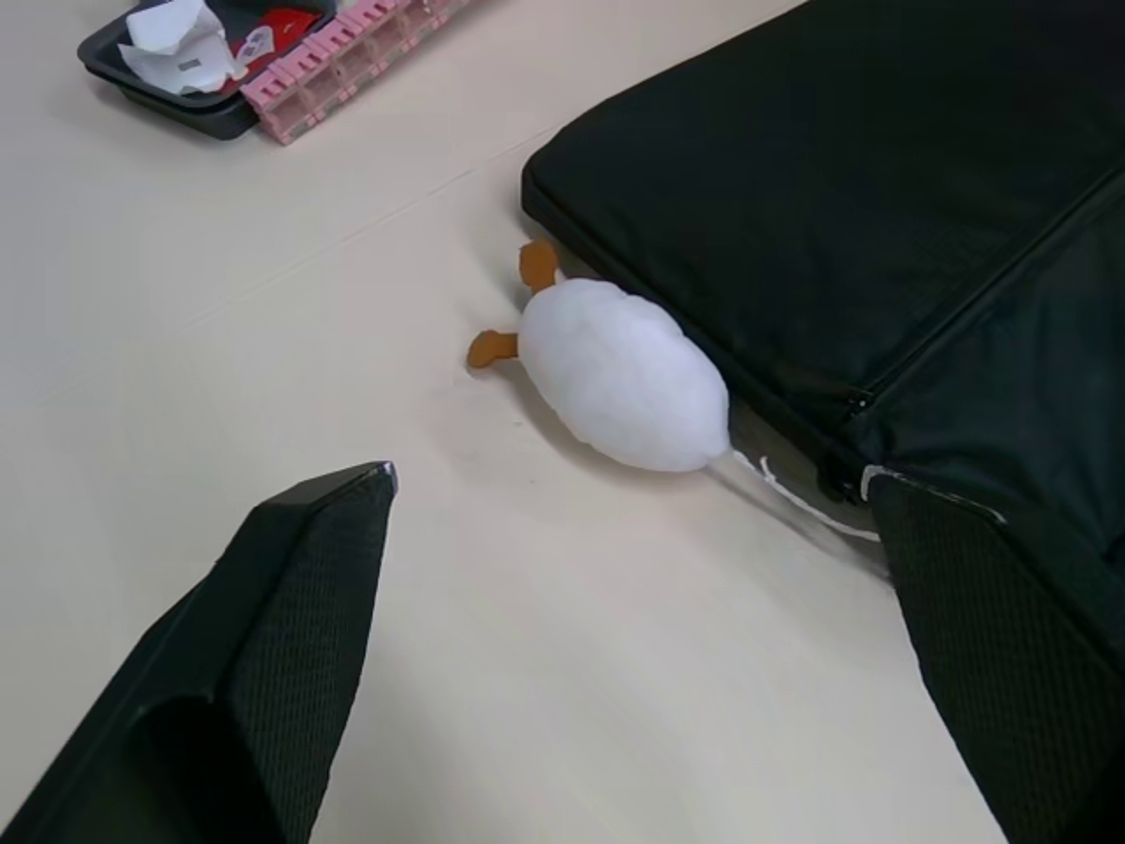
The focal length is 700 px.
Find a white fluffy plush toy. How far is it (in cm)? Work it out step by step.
Location: (624, 373)
Opposite edges: (522, 315), (728, 439)
Apparent size = √((728 − 522)² + (439 − 315)²) = 240 px
Real size ≈ 9.5 cm
Distance = focal length × real size ÷ apparent size = 700 × 9.5 ÷ 240 = 27.7 cm
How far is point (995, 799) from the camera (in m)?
0.07
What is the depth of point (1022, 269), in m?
0.26
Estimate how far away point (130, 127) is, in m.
0.44
